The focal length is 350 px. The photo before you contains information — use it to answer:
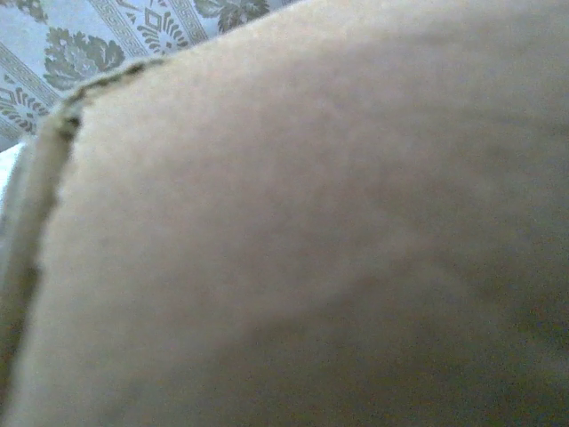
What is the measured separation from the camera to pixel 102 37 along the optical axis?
28.2 centimetres

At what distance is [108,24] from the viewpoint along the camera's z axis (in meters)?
0.276

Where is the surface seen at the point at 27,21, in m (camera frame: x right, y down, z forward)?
(-0.194, -0.143, 0.256)

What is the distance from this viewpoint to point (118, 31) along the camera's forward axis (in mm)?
282

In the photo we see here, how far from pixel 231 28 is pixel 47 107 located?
181 mm

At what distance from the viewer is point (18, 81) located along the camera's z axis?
0.936ft

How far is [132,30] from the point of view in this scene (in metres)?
0.285

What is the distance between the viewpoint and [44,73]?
0.943ft

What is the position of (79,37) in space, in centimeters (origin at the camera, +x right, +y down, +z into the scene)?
(-16.8, -14.2, 27.6)

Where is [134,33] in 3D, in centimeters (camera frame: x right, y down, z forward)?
(-12.8, -15.2, 28.8)

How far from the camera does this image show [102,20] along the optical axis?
27.2 centimetres

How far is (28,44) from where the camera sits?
26.8 centimetres

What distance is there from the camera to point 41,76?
0.289 meters
